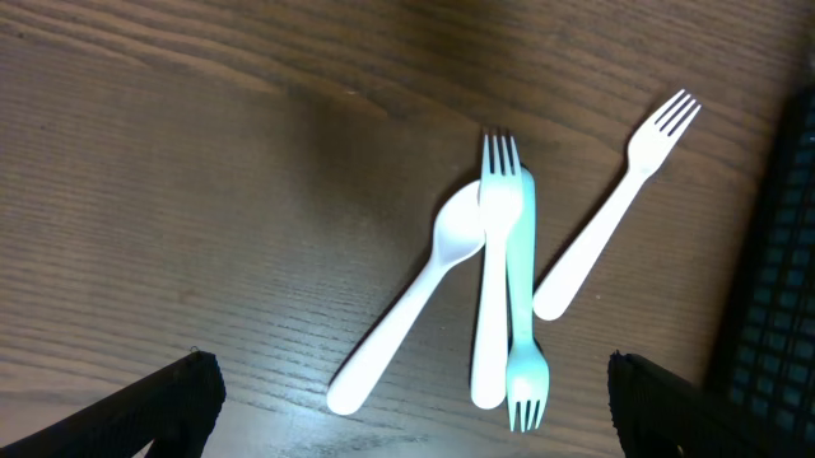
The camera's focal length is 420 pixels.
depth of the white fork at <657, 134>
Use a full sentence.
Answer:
The camera is separated from the white fork at <657, 134> by 0.254 m.
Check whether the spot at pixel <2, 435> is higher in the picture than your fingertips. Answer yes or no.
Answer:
No.
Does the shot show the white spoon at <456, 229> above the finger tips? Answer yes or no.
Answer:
Yes.
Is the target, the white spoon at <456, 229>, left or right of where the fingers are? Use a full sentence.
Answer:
Compared with the jaws, the white spoon at <456, 229> is off to the right.
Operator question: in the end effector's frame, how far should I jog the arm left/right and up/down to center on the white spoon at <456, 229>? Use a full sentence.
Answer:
It's 0.027 m to the right and 0.032 m down in the gripper's frame.
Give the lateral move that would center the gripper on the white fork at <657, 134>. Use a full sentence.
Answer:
To be in line with the white fork at <657, 134>, the fingertips should slide 0.154 m to the right.
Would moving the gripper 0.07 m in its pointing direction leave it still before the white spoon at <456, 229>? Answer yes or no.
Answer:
yes
